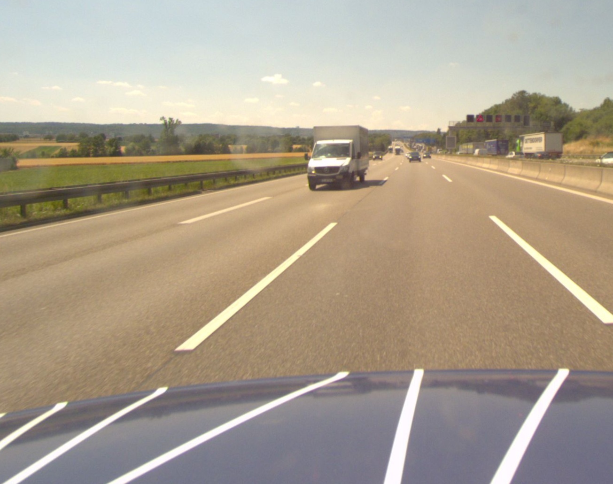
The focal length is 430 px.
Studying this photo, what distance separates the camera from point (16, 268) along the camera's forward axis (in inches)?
339

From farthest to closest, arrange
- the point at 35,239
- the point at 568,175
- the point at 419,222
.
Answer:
the point at 568,175 > the point at 35,239 > the point at 419,222

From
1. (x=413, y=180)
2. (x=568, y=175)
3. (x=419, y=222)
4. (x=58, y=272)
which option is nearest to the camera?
(x=58, y=272)

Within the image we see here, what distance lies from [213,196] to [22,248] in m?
9.66

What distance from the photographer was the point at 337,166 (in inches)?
737

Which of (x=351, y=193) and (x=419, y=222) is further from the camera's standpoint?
(x=351, y=193)

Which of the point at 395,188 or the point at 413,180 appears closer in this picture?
the point at 395,188

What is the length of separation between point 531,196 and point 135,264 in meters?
11.3

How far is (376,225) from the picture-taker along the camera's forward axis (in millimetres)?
9902

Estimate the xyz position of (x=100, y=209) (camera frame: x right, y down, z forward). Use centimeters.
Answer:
(-614, -120, 1566)

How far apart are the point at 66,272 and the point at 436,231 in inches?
245

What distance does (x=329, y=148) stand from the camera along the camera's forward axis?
20875mm

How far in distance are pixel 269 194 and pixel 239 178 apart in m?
7.71

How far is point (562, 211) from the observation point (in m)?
9.74

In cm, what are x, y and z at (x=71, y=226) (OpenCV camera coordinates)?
(-584, -57, 1335)

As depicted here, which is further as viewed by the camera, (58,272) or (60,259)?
(60,259)

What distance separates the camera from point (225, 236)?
32.8 ft

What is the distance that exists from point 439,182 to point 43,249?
51.6ft

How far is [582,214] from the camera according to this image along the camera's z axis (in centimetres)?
906

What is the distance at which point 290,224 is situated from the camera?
11.1 m

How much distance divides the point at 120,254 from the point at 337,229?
4.01m

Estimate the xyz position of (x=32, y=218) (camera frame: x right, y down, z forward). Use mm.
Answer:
(-6972, -842, 13857)

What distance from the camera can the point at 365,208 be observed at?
12857 mm
